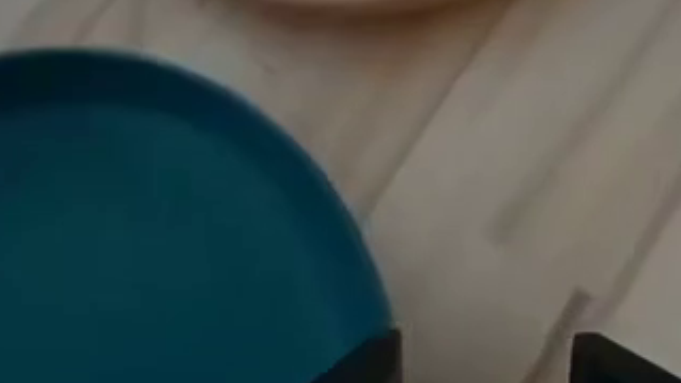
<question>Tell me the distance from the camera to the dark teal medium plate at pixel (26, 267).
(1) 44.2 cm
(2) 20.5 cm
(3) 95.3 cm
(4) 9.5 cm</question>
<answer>2</answer>
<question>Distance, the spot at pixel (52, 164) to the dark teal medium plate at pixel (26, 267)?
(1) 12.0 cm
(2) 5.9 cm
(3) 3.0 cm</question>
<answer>3</answer>
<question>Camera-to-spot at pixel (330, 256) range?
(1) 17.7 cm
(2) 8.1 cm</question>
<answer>1</answer>
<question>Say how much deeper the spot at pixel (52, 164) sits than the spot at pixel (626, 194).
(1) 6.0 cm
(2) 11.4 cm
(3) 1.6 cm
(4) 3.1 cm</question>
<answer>4</answer>
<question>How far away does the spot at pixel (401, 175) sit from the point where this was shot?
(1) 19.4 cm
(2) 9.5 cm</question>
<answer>1</answer>
